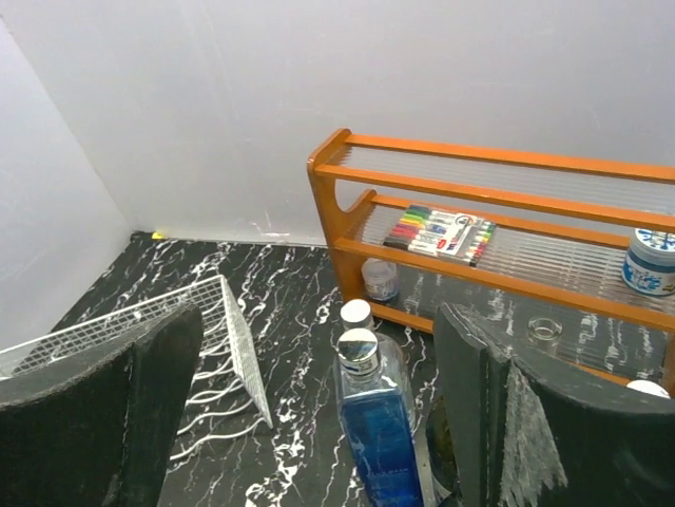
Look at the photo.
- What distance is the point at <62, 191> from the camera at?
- 99.0 cm
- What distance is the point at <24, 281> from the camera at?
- 92.4 cm
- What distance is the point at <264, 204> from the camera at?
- 98.6 cm
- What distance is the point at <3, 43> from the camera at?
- 85.7 cm
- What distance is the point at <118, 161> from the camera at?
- 102.7 cm
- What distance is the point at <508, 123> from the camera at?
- 72.4 cm
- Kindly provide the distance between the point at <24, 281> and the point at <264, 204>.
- 50.6 cm
